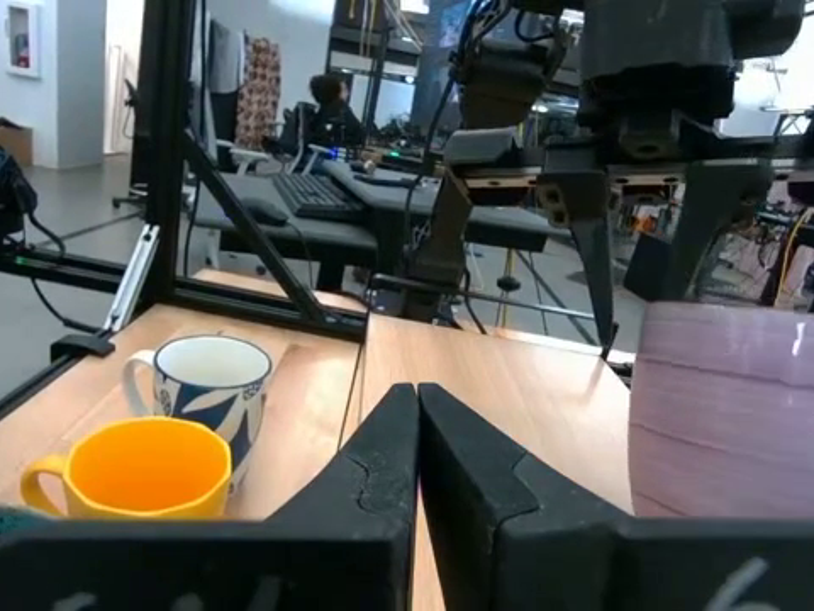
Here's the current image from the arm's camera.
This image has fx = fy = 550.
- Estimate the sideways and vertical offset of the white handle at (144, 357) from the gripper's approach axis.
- Left: 18.3 cm, down: 12.5 cm.
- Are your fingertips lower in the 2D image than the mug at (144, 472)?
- Nope.
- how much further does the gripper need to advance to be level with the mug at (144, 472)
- 19.8 cm.
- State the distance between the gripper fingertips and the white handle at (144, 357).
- 36.1 cm.
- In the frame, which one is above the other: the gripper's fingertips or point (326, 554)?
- The gripper's fingertips.
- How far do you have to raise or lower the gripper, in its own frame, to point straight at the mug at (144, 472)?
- Down: 16.6 cm.
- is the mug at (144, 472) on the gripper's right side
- Nope.
